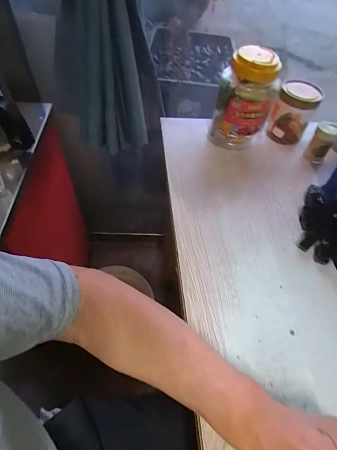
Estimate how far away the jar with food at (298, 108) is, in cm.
57.6
